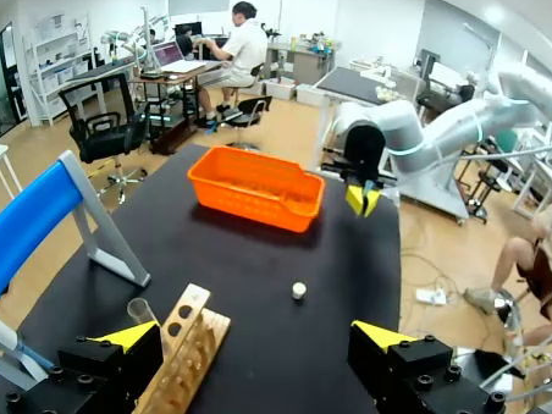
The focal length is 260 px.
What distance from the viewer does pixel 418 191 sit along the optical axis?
79.90 inches

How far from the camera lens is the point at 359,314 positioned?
0.439 meters

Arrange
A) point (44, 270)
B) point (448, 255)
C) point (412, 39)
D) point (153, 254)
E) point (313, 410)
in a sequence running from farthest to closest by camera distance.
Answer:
point (412, 39)
point (448, 255)
point (44, 270)
point (153, 254)
point (313, 410)

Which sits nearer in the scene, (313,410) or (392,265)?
(313,410)

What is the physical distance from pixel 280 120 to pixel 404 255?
82.04 inches

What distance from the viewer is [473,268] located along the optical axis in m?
1.577

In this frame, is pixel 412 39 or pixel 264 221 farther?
pixel 412 39

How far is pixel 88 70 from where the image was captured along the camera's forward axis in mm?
3293

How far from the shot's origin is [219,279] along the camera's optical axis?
18.26 inches

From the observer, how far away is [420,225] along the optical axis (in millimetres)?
1840

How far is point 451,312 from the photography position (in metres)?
1.277

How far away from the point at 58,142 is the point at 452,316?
14.293ft

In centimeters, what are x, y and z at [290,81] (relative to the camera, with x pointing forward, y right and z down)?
(350.6, 23.5, -185.5)

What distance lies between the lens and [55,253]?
4.105 ft

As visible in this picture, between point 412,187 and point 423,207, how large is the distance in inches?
7.71

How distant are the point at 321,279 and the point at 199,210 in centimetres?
31.7

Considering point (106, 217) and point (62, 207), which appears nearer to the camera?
point (62, 207)

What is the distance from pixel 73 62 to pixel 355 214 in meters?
5.000

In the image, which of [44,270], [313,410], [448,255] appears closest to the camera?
[313,410]

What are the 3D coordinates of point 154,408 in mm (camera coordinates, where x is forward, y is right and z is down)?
(225, -149, 251)

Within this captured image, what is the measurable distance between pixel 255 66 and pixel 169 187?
82.31 inches

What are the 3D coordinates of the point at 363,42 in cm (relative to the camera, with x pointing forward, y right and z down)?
(392.9, 166.8, -308.6)

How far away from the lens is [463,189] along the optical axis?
237.9cm
